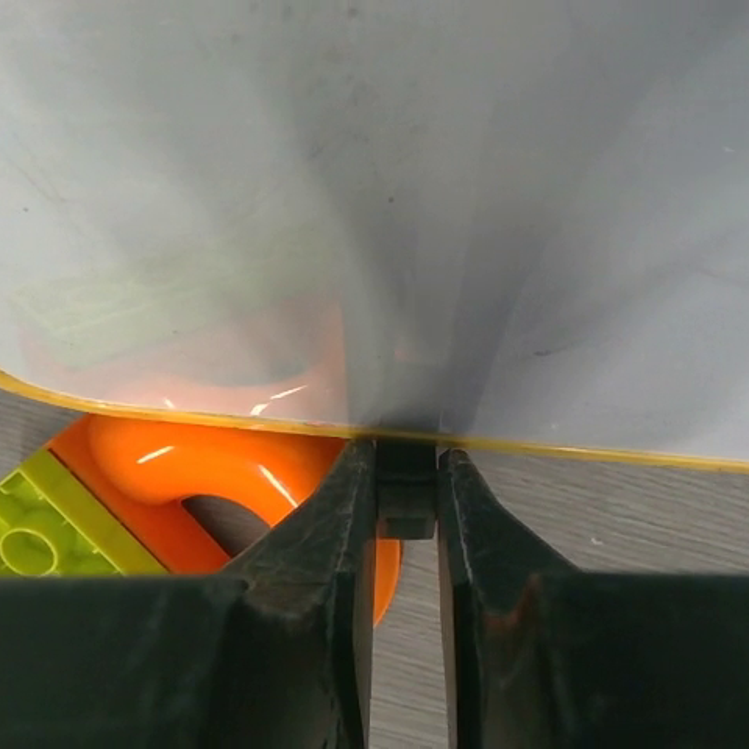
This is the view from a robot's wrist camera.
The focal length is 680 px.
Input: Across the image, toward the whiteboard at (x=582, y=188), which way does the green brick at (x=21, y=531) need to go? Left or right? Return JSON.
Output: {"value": "right"}
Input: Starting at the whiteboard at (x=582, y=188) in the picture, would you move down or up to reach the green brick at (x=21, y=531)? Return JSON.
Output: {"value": "down"}
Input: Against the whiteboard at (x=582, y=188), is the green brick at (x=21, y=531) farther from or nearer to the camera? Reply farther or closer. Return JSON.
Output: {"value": "farther"}
